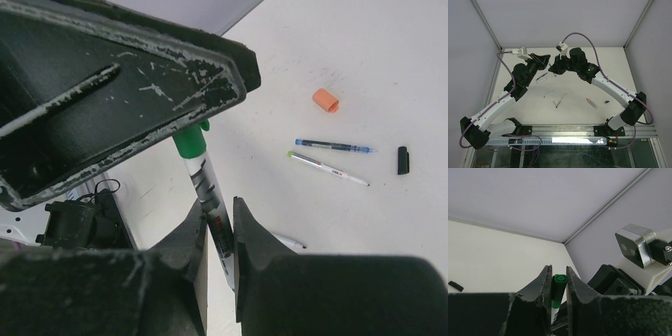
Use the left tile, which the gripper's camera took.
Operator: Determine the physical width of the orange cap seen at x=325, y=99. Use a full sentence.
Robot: The estimated width of the orange cap seen at x=325, y=99 is 2.7 cm.
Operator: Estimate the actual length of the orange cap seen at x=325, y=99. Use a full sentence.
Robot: Physically, the orange cap seen at x=325, y=99 is about 4.7 cm in length.
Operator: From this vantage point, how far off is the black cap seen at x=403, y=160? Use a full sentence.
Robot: The distance between the lens and the black cap seen at x=403, y=160 is 38.0 cm.
